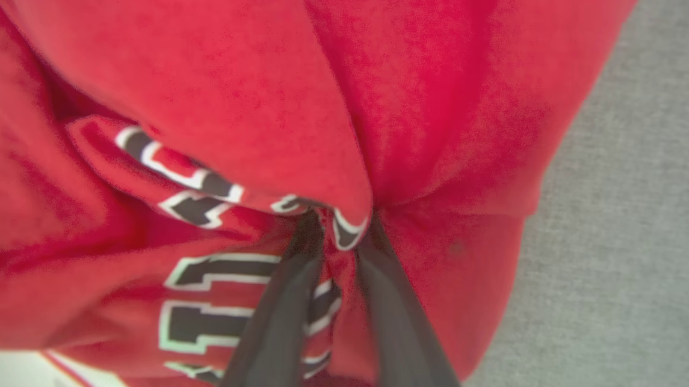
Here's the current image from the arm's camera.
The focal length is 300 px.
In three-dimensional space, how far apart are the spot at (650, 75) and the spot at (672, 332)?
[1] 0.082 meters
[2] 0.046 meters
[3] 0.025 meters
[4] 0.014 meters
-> 1
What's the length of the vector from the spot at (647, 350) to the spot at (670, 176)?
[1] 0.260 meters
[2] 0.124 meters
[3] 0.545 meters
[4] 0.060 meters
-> 4
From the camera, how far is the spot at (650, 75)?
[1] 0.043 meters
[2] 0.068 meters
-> 2
